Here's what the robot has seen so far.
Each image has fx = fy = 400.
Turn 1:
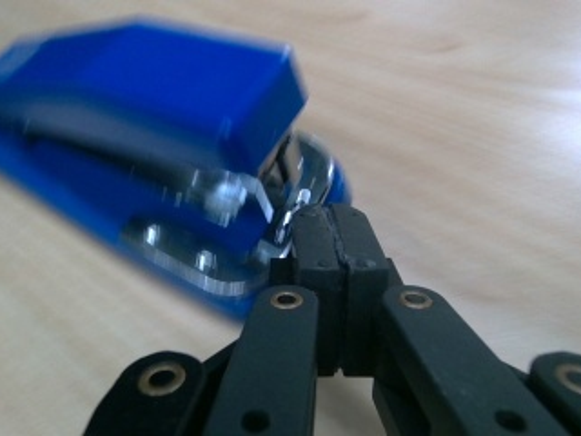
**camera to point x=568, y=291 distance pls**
The camera sees point x=568, y=291 at a depth of 10.3 cm.

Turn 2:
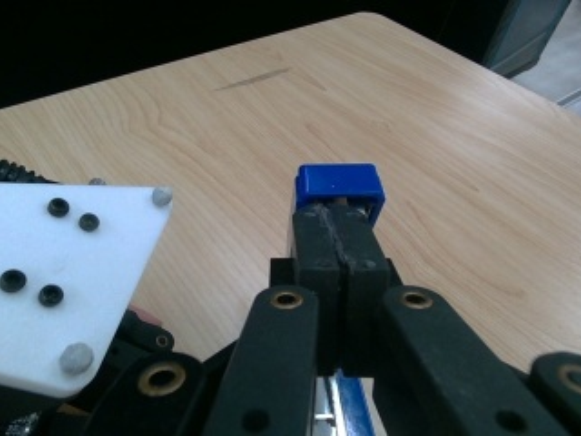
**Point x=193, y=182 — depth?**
Point x=193, y=182 has a depth from the camera of 29.4 cm.

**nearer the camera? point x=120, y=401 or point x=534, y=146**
Comparing how far point x=120, y=401 and point x=534, y=146 are from the camera, the nearer is point x=120, y=401.

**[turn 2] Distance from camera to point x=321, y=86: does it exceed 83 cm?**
no

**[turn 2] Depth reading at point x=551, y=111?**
Measured from the camera, point x=551, y=111 is 39.2 cm away.

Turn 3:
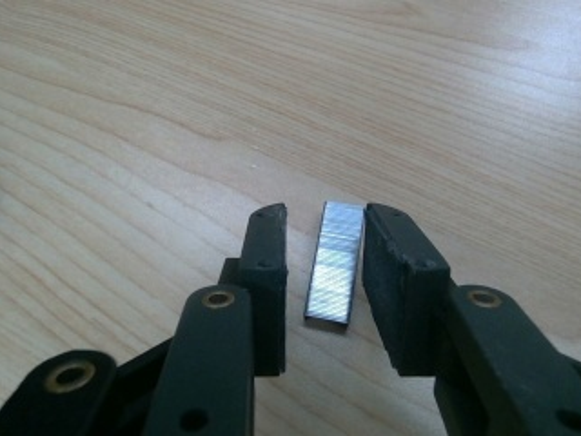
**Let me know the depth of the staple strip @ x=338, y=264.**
As far as I can tell, the staple strip @ x=338, y=264 is 11.2 cm from the camera.

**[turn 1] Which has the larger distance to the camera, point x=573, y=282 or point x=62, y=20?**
Of point x=573, y=282 and point x=62, y=20, the more distant from the viewpoint is point x=62, y=20.

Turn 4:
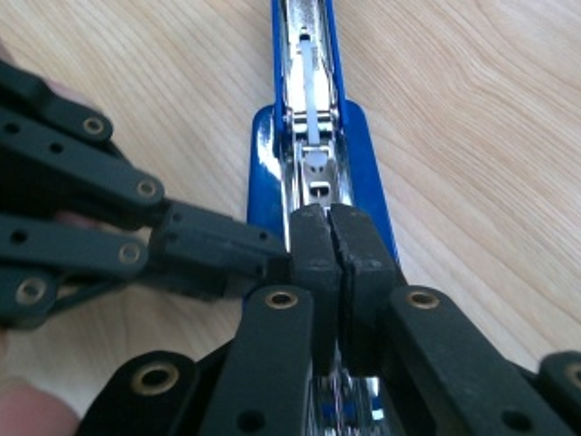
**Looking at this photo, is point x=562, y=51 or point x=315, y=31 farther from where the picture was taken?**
From the camera's viewpoint, the farther of point x=562, y=51 and point x=315, y=31 is point x=562, y=51.

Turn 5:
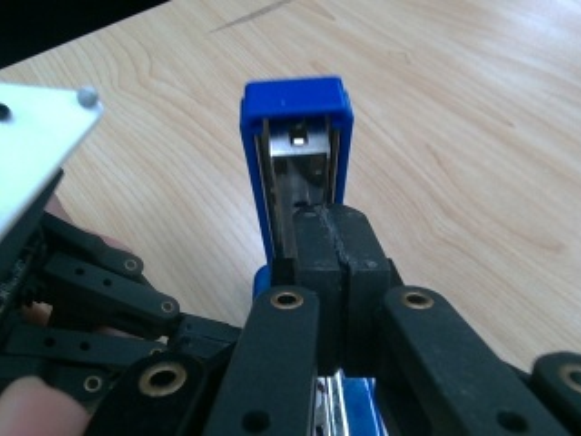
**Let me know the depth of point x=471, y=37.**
Point x=471, y=37 sits 31.6 cm from the camera.

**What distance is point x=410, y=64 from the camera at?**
Relative to the camera, point x=410, y=64 sits at a depth of 30.1 cm.

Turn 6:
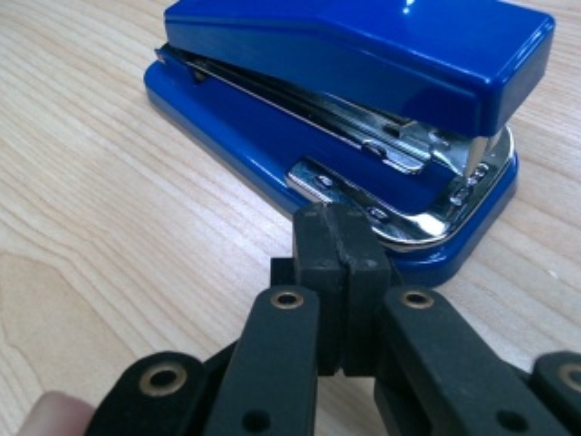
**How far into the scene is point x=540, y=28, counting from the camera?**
The z-distance from the camera to point x=540, y=28 is 6.9 cm.

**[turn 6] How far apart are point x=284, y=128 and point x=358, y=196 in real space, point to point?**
Measured point to point, point x=284, y=128 and point x=358, y=196 are 4.3 cm apart.

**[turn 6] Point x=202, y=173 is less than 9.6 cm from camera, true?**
no

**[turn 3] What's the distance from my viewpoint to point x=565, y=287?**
Point x=565, y=287 is at a depth of 11.4 cm.

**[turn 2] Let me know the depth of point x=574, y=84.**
The camera is separated from point x=574, y=84 by 171.3 cm.

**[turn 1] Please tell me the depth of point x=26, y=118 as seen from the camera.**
Point x=26, y=118 appears at a camera distance of 13.1 cm.

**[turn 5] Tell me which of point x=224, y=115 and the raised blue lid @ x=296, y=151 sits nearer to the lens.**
Checking point x=224, y=115 against the raised blue lid @ x=296, y=151, the one with less depth is the raised blue lid @ x=296, y=151.

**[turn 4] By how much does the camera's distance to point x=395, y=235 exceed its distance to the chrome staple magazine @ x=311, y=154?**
The front-to-back separation from the chrome staple magazine @ x=311, y=154 back to point x=395, y=235 is 2.4 cm.

